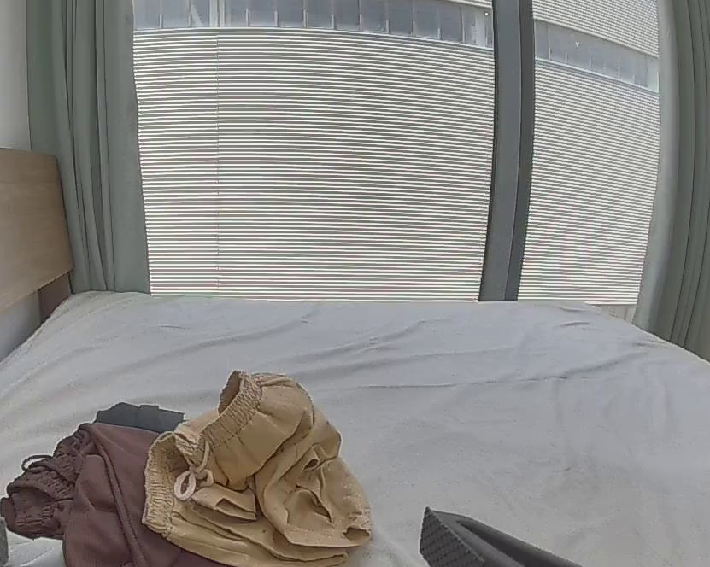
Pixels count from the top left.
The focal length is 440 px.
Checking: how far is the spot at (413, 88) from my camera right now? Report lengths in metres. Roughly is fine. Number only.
1.65

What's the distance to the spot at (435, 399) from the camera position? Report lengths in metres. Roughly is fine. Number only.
0.87

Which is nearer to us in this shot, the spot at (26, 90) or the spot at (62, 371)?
spot at (62, 371)

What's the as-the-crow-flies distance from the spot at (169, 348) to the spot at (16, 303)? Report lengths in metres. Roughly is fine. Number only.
0.46

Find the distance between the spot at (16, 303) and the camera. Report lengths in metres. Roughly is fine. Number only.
0.92

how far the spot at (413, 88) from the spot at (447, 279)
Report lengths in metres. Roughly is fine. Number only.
0.75

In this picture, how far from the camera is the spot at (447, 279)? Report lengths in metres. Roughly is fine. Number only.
1.85

